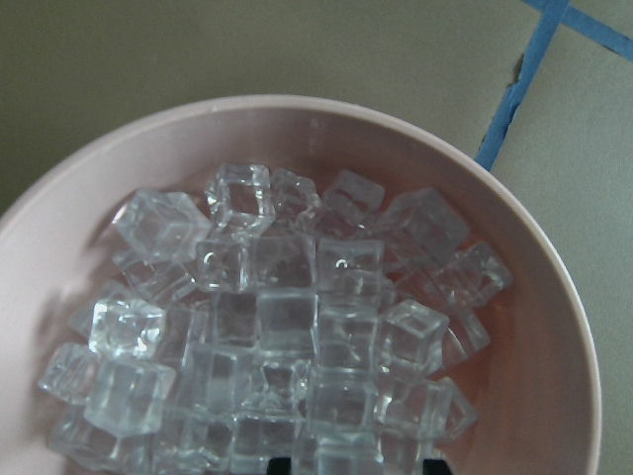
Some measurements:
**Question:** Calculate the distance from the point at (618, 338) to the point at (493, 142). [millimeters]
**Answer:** 127 mm

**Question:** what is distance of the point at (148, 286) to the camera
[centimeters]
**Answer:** 17.1 cm

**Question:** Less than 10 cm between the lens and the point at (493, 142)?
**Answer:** Nope

